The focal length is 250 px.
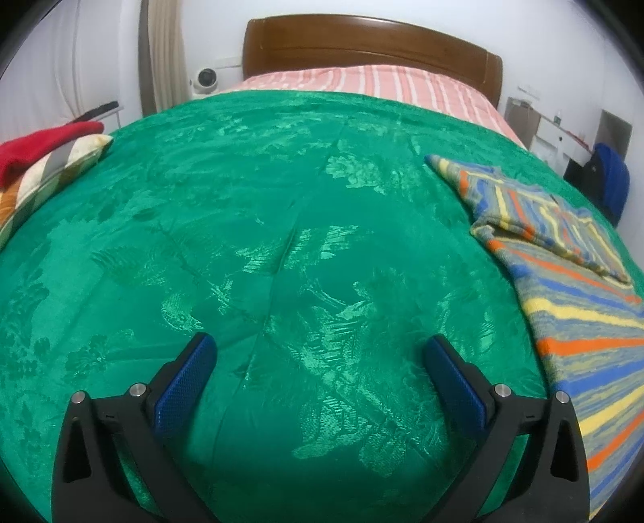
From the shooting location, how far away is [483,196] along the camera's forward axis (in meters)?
0.187

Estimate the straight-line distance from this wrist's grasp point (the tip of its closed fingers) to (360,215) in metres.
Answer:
0.080

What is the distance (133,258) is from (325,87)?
1.313 metres

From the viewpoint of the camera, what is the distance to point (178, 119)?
406mm

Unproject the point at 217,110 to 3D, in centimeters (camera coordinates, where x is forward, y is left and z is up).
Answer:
(44.3, 22.7, 35.1)

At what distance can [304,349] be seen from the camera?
91 millimetres

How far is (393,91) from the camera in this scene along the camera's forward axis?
971mm

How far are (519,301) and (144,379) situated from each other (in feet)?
0.626

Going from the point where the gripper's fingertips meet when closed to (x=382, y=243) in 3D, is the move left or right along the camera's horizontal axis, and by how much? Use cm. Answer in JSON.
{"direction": "right", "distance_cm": 3.6}

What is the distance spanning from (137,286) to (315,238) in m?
0.101

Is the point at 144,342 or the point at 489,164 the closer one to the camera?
the point at 144,342

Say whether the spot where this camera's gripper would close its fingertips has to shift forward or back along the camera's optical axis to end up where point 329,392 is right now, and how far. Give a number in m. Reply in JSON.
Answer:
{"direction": "back", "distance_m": 0.051}

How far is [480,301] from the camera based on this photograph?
114mm

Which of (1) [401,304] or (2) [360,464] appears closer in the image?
(2) [360,464]

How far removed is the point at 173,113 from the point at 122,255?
24.08 inches

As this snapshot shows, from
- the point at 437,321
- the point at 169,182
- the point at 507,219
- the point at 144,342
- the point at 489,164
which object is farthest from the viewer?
the point at 489,164

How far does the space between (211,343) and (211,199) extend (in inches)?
4.62

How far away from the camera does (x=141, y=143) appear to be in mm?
299

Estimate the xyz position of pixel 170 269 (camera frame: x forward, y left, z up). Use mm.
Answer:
(114, 78, -1)

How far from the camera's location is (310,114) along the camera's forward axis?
39.7 centimetres

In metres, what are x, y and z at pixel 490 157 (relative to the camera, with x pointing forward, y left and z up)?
(0.374, -0.341, 0.220)

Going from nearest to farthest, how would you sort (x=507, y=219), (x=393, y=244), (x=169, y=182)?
(x=393, y=244)
(x=507, y=219)
(x=169, y=182)

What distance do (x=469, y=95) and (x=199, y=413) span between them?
163.5cm

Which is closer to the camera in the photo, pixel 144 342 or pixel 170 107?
pixel 144 342

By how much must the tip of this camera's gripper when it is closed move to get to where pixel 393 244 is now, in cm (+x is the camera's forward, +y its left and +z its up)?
(0.9, -4.3, 4.8)

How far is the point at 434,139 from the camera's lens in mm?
378

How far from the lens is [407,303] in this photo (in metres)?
0.110
